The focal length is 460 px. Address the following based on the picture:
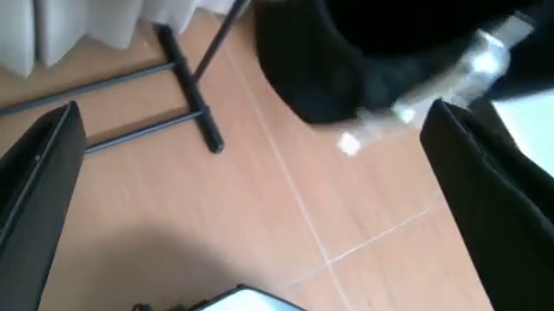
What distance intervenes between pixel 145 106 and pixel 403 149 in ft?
2.759

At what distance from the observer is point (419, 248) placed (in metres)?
1.430

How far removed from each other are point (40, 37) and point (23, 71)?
0.115 metres

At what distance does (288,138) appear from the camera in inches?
54.17

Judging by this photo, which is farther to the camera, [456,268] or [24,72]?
[456,268]

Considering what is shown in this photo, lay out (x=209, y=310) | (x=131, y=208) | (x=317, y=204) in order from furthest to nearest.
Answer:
(x=317, y=204), (x=131, y=208), (x=209, y=310)

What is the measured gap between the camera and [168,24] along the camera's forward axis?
1259 millimetres

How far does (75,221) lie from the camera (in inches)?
41.25

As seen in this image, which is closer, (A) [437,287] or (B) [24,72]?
(B) [24,72]

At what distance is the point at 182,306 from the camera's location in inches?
43.02

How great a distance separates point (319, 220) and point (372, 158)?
0.962ft

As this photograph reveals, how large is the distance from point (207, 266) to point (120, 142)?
0.384 metres

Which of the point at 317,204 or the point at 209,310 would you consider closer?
the point at 209,310

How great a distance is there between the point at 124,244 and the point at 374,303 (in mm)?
693

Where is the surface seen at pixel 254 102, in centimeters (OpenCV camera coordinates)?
(-7.3, -16.2, 137.3)

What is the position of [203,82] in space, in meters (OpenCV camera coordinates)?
(-0.218, -0.216, 1.320)

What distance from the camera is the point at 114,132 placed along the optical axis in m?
1.134

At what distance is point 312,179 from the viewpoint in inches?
53.61

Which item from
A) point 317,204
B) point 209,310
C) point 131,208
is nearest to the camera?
point 209,310

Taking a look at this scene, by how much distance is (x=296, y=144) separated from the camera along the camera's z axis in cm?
138.2

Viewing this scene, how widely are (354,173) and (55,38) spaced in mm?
916

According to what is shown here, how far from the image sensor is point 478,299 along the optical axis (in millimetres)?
1458

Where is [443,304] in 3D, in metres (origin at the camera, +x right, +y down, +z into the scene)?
(0.468, 0.426, 1.394)
